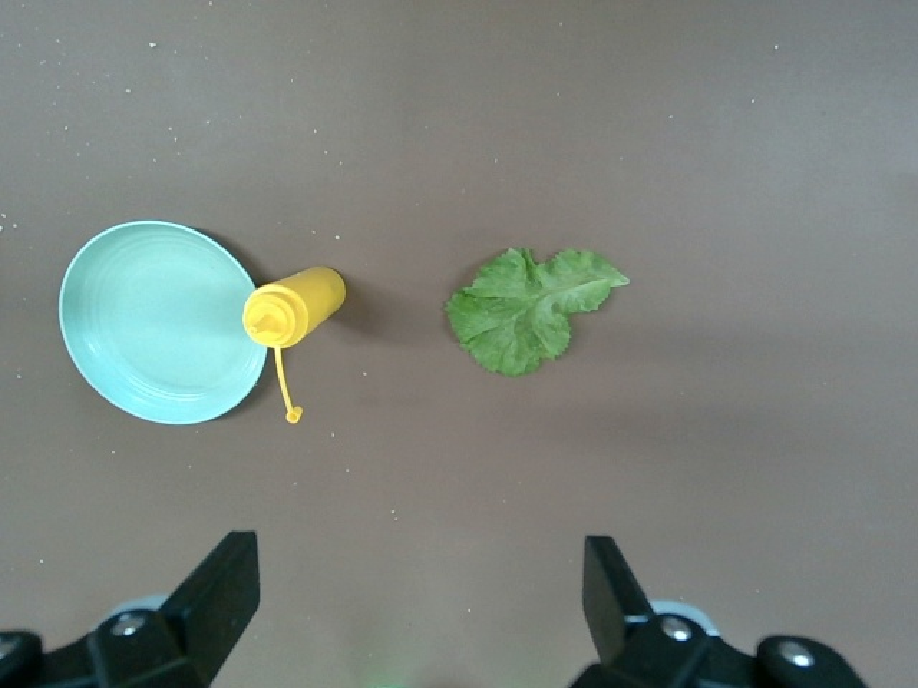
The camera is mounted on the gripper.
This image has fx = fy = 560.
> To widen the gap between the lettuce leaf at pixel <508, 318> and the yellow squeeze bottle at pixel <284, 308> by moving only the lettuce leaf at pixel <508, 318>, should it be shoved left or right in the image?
right
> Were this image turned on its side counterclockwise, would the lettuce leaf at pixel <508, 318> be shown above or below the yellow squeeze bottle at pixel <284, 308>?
above
